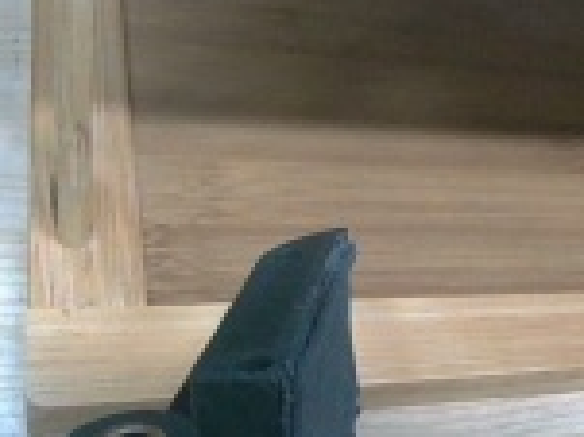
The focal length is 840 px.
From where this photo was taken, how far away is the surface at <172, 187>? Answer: 19.0cm, roughly.
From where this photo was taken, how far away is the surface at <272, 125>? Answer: 20.9cm, roughly.
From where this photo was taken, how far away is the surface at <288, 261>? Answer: 9.8cm, roughly.
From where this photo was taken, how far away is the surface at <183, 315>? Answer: 16.1cm, roughly.
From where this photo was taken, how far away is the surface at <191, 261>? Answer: 17.7cm, roughly.
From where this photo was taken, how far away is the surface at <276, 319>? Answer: 8.5cm, roughly.
